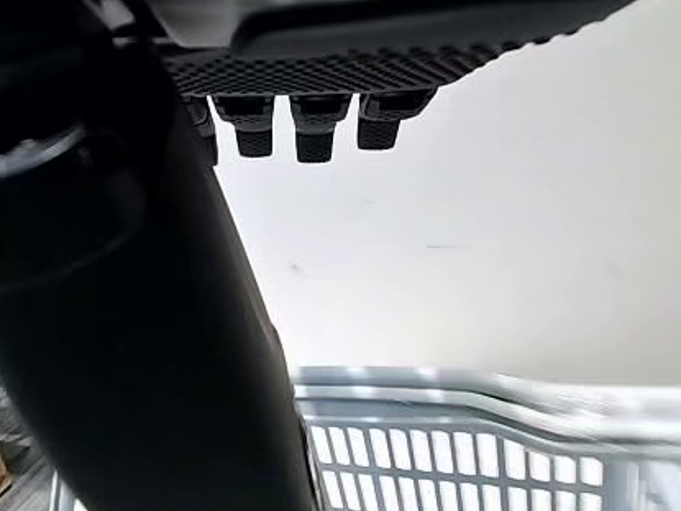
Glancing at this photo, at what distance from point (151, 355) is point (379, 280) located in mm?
621

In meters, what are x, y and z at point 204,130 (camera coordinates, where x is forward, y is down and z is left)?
(0.111, -0.029, 0.032)

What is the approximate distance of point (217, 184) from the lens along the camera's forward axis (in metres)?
0.067

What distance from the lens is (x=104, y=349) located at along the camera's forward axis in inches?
2.34

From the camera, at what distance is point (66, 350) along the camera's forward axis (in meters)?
0.058

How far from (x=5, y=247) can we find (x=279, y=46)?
4.3 cm

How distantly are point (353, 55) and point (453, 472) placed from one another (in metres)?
0.322

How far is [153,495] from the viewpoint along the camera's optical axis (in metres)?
0.072

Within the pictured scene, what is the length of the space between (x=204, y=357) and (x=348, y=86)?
0.179 ft

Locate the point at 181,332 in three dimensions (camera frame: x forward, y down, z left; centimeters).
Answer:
(6.3, 1.0, 2.1)

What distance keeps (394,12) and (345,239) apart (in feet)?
1.996

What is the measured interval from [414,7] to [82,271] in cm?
5.1

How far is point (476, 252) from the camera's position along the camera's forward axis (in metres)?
0.648

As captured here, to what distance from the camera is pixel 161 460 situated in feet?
0.228

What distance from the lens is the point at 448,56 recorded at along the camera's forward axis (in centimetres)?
7.6

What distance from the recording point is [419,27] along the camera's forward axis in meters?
0.065

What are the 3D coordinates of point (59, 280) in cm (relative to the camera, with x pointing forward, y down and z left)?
(5.4, 0.3, 3.3)

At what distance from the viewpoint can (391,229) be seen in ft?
2.157
